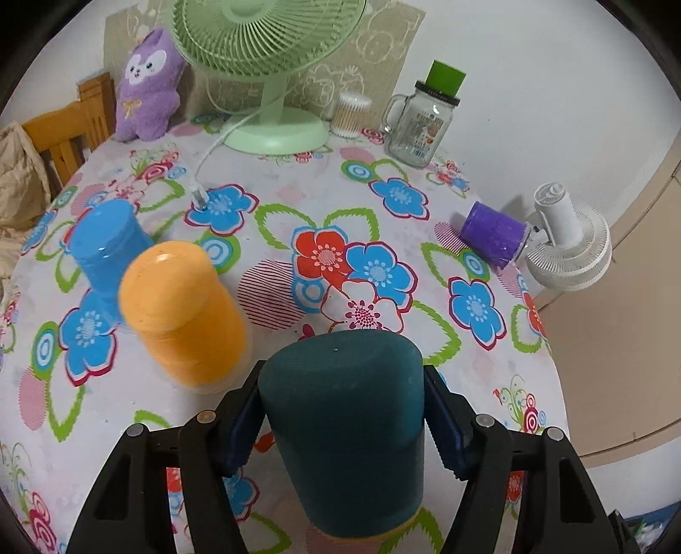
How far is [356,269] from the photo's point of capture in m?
0.238

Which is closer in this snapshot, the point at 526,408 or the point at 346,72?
the point at 526,408

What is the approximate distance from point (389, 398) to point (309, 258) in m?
0.172

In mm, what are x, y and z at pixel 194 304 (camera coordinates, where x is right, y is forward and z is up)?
(-65, 102, -3)

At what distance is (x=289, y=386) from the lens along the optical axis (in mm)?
84

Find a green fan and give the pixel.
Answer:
(264,64)

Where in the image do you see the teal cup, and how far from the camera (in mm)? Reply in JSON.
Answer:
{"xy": [345, 426], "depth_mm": 78}

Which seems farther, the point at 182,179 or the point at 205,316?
the point at 182,179

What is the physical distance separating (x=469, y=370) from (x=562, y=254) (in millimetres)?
561

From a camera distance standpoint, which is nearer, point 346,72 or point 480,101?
point 346,72

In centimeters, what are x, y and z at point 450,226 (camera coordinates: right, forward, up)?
(14.1, 31.6, 9.4)

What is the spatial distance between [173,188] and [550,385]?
1.650ft

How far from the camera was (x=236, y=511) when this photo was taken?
4.53 inches

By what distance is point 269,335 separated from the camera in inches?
7.32

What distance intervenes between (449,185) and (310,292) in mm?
326

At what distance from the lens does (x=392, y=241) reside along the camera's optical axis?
0.270 meters

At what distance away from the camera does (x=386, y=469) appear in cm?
8.1

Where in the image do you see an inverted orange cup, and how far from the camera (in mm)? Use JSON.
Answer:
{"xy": [183, 311], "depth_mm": 99}

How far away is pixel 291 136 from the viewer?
316mm

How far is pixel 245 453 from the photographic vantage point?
7.4 cm
